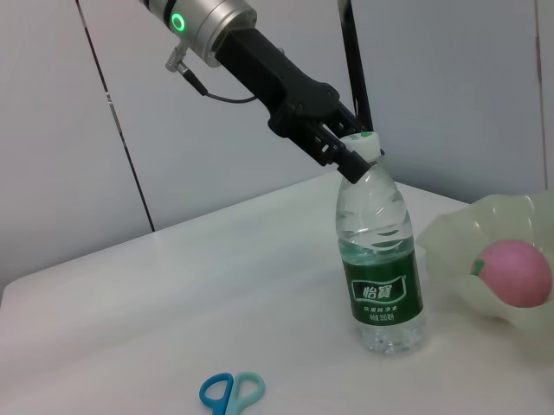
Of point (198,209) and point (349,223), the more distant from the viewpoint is point (198,209).
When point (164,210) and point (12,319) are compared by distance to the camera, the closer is point (12,319).
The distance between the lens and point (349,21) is 873 mm.
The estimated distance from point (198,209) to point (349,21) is 401 mm.
